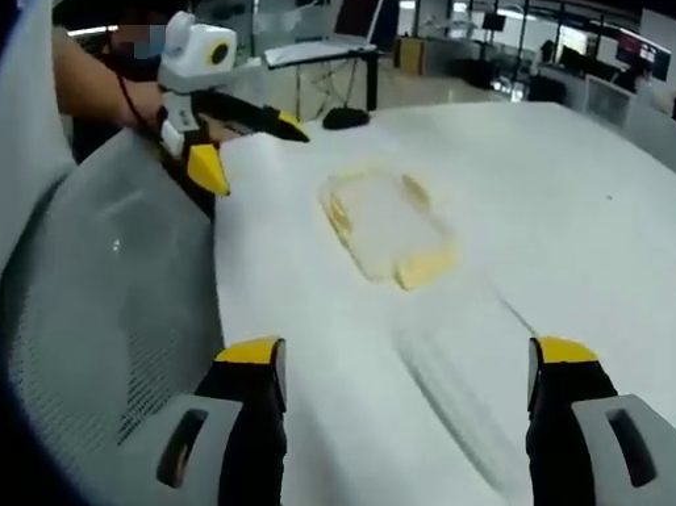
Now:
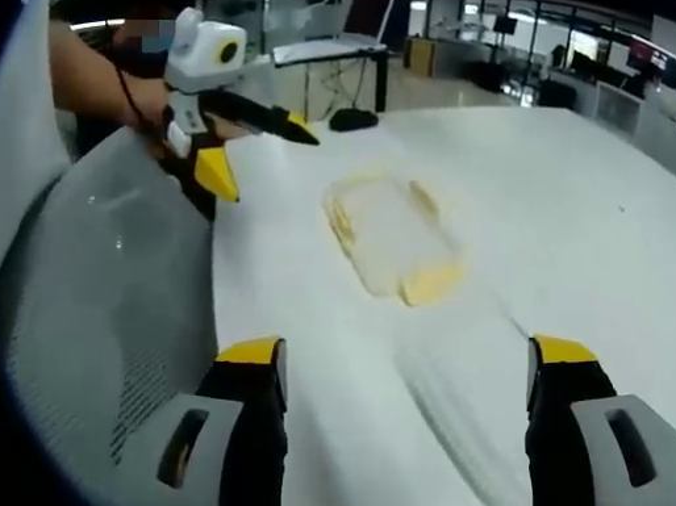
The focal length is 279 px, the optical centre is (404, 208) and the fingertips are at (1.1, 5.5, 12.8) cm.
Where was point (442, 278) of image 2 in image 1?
[436, 263]
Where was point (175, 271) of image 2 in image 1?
[179, 269]
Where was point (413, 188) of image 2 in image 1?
[406, 181]
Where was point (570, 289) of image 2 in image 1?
[562, 277]
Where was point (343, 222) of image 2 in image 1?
[340, 213]
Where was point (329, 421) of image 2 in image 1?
[328, 418]
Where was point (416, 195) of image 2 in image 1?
[408, 187]
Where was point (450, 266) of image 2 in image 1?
[442, 251]
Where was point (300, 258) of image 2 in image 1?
[298, 249]
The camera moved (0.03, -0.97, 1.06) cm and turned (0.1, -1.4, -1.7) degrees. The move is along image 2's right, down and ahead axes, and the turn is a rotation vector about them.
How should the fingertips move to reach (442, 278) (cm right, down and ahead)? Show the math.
Same point in image 1: (436, 263)
Lens distortion: small
With the camera's turn undone = (436, 263) rotated by (-0.1, 1.4, 1.7) degrees = (441, 265)
Shift in y = 265 - 278 = -13 px
Pixels from centre = 265 - 208 = 57 px
Depth = (focal length * move down - pixels from centre * move ahead) / shift = (279 * (-0.97) - 57 * 1.06) / (-13) = (-270.63 - 60.42) / (-13) = -331.05 / (-13) = 25.5 cm
Right of the camera ~ 3.5 cm
Down from the camera ~ 6.6 cm
Offset = (right, down, depth) - fingertips = (3.5, 6.6, 25.5) - (1.1, 5.5, 12.8) = (2.4, 1.1, 12.7) cm
Between the fingers? no
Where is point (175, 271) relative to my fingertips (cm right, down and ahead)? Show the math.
Same point in image 1: (179, 269)
Lens distortion: too large to triangulate
Depth by eye ~ 21.1 cm
Right of the camera ~ -23.8 cm
Down from the camera ~ 6.6 cm
Offset = (right, down, depth) - fingertips = (-23.8, 6.6, 21.1) - (1.1, 5.5, 12.8) = (-24.9, 1.1, 8.3) cm
Between the fingers? no
